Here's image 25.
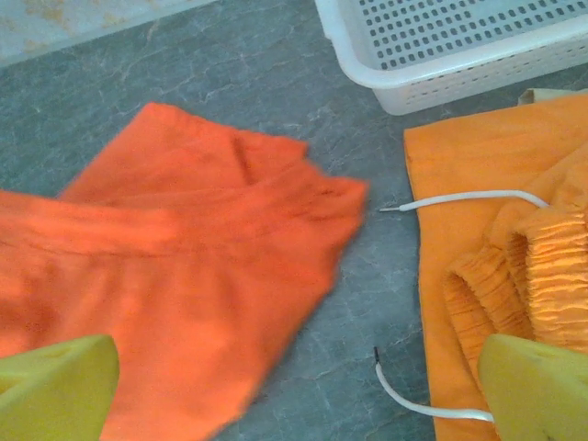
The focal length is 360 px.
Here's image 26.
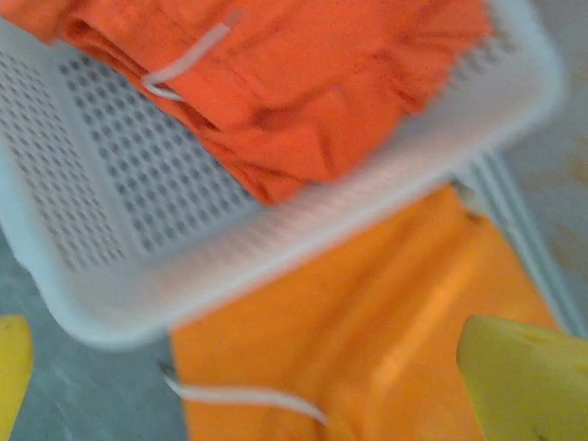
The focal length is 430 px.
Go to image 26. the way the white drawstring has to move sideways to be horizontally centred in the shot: right.
